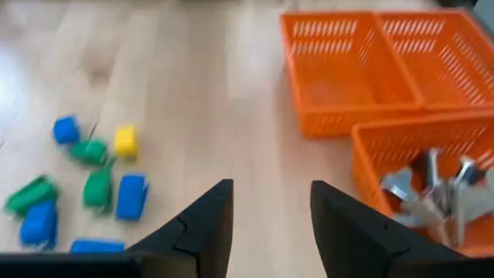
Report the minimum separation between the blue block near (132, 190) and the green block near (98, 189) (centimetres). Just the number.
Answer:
1
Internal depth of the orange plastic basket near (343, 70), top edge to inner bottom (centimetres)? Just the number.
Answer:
6
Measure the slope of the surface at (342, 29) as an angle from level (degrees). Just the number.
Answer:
78
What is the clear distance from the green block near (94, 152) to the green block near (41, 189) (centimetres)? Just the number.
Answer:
3
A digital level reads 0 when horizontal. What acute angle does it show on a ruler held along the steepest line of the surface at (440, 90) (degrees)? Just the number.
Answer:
2
